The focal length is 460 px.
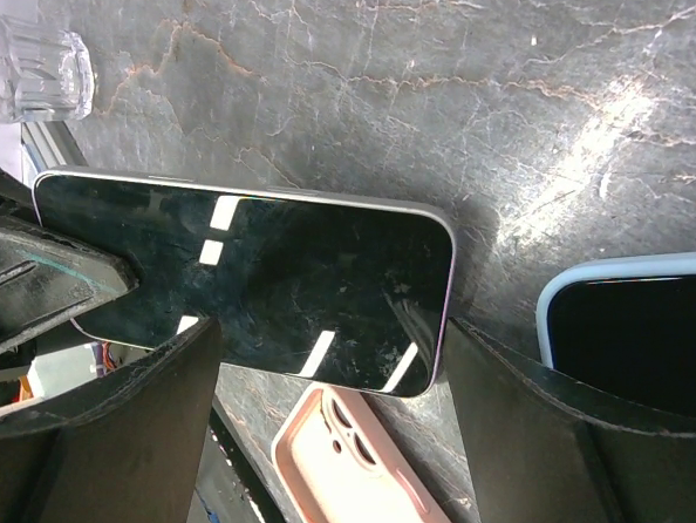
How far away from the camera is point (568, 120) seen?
11.8cm

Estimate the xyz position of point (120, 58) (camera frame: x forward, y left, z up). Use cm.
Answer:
(31.1, 15.8, 14.0)

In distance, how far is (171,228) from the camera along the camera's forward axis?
5.93 inches

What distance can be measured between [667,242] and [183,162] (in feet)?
0.795

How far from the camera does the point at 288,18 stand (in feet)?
0.607

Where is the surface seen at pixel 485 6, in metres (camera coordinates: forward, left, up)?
(0.128, -0.038, 0.071)

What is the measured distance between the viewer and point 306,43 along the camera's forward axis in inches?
7.10

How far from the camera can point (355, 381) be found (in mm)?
160

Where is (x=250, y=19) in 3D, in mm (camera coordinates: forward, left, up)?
(203, 44, 108)

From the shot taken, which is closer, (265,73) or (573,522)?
(573,522)

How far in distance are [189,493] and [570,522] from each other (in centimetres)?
8.9

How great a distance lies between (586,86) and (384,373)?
102mm

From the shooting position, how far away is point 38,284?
0.161m

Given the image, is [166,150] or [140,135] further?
[140,135]

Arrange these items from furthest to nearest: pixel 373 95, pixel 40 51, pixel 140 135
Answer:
pixel 40 51 → pixel 140 135 → pixel 373 95

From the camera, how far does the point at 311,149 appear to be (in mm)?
189

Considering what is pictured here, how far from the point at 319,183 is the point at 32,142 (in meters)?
0.502

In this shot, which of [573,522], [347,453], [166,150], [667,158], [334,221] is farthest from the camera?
[166,150]

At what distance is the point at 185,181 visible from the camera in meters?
0.145

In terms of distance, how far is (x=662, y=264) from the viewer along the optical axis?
0.098m

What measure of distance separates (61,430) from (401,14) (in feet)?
0.478

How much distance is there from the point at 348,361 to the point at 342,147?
0.080 metres

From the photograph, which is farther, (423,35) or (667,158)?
(423,35)
